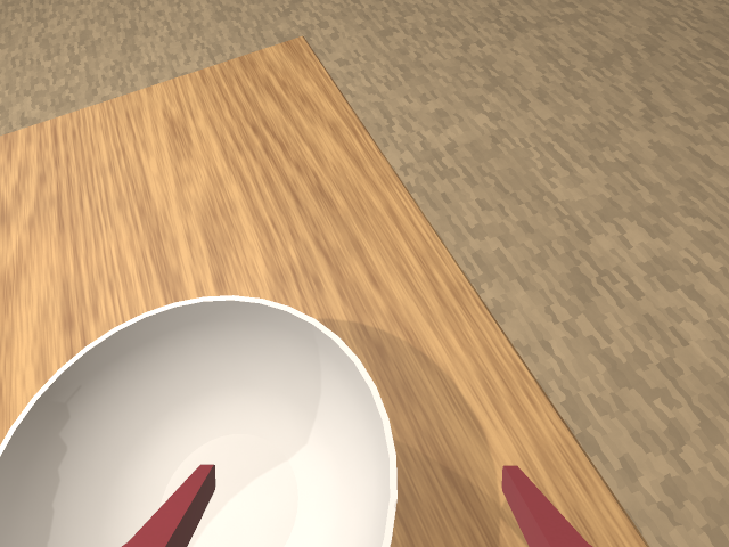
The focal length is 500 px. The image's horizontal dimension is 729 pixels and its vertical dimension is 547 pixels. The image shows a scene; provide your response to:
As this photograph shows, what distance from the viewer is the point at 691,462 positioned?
93.0cm

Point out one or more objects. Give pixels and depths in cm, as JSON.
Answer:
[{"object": "bowl", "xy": [194, 409], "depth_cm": 28.9}]

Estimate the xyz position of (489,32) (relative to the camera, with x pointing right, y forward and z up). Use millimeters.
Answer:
(437, 1760, 843)

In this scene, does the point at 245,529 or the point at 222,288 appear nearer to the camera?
the point at 245,529

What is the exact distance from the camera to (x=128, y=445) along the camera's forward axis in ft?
0.90

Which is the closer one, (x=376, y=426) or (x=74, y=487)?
(x=376, y=426)

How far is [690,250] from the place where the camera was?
3.886 ft

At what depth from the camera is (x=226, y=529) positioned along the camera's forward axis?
258 mm

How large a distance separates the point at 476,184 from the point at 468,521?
1.20 meters

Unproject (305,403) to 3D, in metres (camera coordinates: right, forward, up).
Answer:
(-0.032, 0.277, -0.072)

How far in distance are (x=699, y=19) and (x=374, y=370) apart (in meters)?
1.99

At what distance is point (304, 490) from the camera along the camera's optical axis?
26.4 cm

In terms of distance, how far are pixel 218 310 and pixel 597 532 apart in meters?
0.22

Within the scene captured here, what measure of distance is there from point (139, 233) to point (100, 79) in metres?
1.79

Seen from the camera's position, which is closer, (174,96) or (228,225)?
(228,225)

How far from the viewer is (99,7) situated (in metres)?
2.15

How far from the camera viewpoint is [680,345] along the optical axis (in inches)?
41.60

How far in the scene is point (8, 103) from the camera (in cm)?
181.4
